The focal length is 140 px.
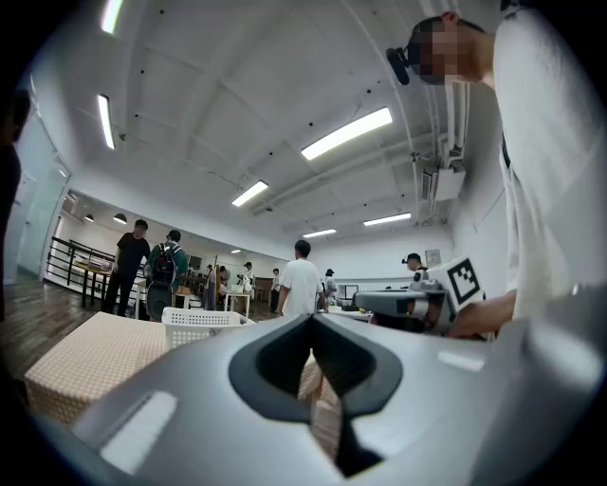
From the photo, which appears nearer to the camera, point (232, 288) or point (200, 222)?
point (200, 222)

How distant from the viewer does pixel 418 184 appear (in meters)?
2.745

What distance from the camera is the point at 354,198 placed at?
3.607m

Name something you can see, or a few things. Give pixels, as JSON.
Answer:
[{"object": "basket", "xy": [199, 326]}]

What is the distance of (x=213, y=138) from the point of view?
87.10 inches

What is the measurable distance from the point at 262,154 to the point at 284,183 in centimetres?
92.4

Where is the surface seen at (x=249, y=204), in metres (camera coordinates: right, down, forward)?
(-1.745, -1.174, 4.222)

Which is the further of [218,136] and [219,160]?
[219,160]

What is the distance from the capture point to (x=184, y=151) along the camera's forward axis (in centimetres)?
236.2

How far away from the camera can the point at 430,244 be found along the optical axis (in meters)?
3.540

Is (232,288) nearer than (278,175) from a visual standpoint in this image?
No

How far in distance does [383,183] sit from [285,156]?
2.268m

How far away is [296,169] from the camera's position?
9.750 ft

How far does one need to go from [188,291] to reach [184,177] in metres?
3.022

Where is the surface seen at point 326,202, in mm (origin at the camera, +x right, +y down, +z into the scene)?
(583, -1106, 3898)

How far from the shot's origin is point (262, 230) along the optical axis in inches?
189.72

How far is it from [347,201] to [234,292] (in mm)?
3942

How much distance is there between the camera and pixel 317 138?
2.221m
